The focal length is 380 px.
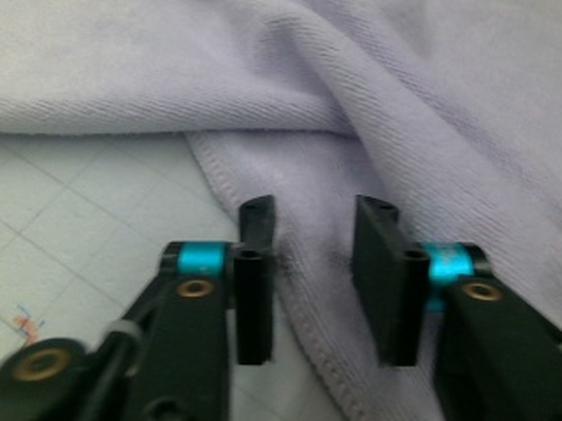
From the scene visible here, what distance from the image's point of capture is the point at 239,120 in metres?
0.114

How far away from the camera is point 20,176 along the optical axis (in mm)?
121

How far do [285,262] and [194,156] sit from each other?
4.3 cm

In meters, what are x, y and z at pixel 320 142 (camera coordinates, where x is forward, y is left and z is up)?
(0.122, -0.013, 0.022)

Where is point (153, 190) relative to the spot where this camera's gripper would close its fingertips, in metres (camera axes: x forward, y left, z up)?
(0.007, 0.049, 0.014)

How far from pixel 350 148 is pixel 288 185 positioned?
0.095ft

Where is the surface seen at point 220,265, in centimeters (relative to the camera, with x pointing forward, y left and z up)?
(7.8, 1.2, -1.1)

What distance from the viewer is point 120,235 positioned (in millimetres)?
113

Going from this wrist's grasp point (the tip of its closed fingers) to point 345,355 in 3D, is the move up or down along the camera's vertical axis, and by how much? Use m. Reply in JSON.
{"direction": "down", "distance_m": 0.025}

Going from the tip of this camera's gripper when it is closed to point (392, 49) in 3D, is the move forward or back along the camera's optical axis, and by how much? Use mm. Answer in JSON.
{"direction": "forward", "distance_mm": 29}

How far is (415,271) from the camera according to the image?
0.232 ft

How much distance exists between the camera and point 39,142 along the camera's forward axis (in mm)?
127

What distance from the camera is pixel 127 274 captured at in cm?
10.8

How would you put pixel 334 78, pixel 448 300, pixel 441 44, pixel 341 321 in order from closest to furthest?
pixel 448 300
pixel 341 321
pixel 334 78
pixel 441 44

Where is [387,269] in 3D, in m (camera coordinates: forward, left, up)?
(0.077, -0.021, -0.012)

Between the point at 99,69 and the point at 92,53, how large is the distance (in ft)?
0.039

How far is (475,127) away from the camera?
5.11 inches

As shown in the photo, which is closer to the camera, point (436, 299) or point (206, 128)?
point (436, 299)

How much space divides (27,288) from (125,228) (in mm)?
30

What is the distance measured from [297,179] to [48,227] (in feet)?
0.249

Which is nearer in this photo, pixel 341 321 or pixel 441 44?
pixel 341 321

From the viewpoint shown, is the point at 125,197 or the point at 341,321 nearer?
the point at 341,321

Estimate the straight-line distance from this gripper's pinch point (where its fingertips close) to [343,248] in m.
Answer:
0.016

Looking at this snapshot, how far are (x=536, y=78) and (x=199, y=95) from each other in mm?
136

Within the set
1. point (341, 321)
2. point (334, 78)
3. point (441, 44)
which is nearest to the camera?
point (341, 321)

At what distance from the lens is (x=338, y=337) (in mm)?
88

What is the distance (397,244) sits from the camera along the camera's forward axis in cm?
7.7
